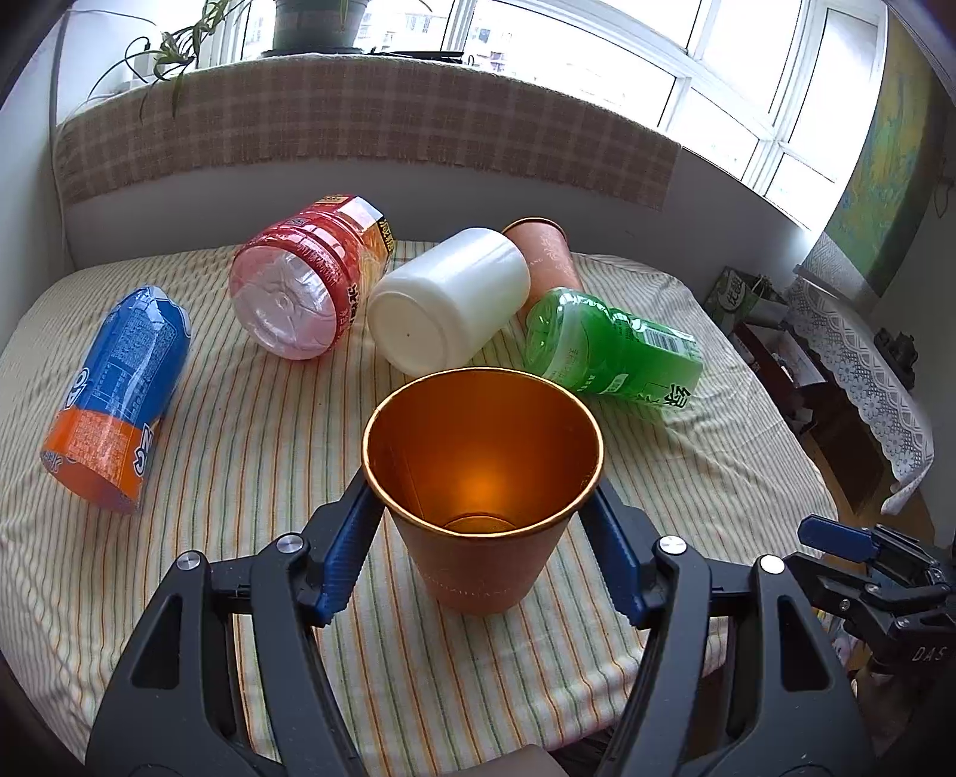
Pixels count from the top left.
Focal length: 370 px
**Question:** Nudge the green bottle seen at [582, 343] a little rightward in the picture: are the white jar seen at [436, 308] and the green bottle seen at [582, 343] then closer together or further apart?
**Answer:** further apart

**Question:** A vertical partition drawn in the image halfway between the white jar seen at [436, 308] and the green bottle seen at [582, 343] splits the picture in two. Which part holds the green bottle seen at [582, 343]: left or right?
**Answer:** right

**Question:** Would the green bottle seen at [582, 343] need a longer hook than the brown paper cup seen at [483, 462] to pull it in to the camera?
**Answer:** yes

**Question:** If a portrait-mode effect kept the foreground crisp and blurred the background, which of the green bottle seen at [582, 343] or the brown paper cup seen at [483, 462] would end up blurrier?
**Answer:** the green bottle

